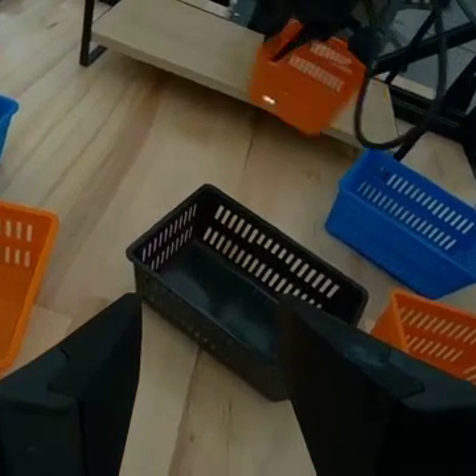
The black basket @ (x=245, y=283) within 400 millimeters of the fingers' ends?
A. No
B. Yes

B.

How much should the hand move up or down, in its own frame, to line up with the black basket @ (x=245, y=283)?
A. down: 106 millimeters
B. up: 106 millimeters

A.

